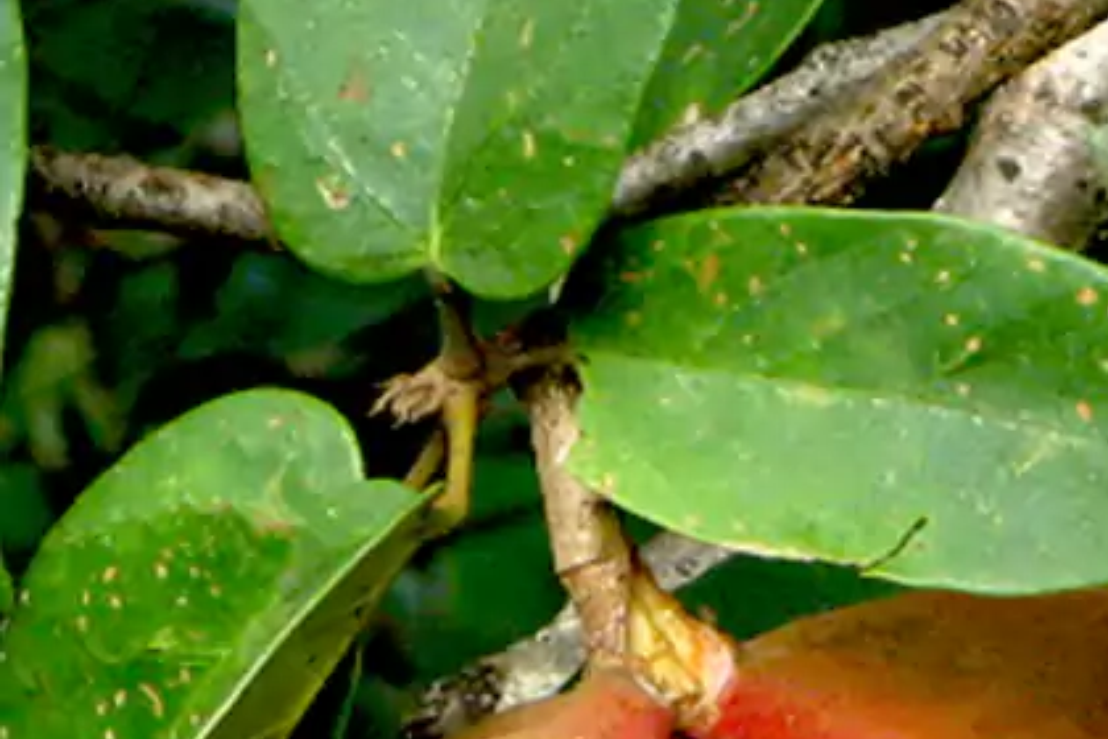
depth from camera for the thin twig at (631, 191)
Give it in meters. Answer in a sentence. The thin twig at (631, 191) has a depth from the camera of 0.698 m.
